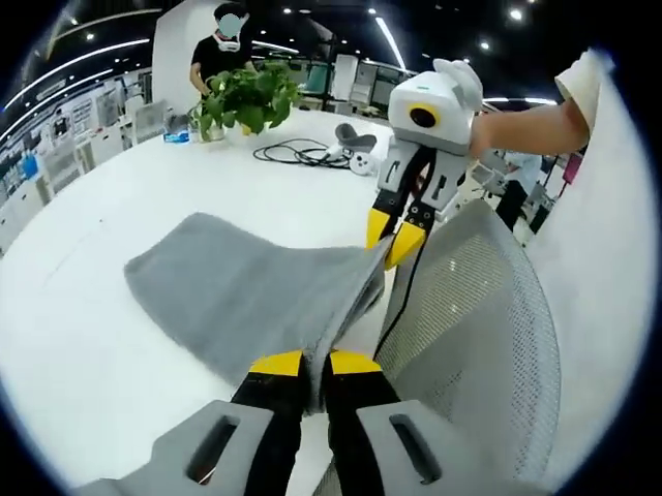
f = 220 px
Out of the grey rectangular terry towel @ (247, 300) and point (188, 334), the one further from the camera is the grey rectangular terry towel @ (247, 300).
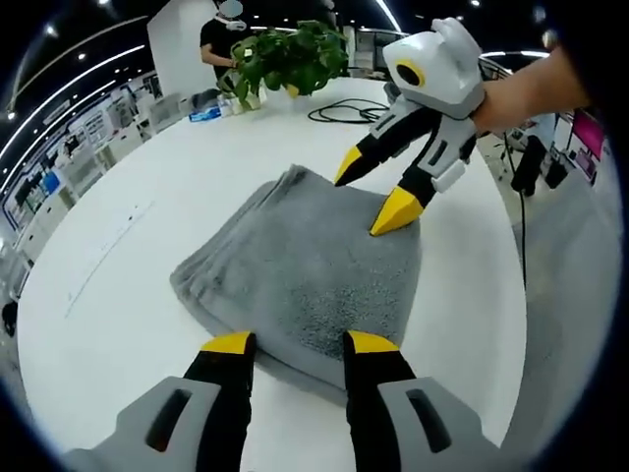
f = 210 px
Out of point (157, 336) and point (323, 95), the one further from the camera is point (323, 95).
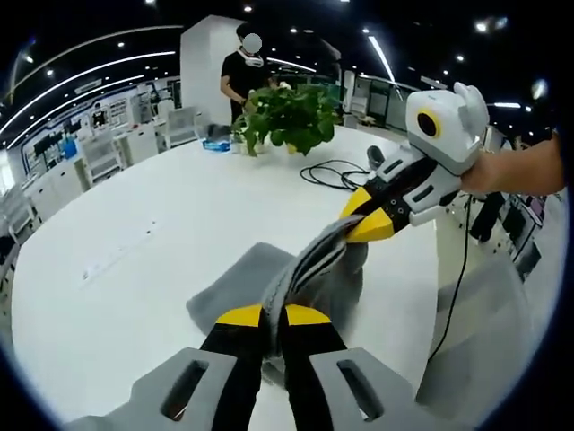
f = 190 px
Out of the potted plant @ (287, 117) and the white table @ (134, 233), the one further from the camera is the potted plant.
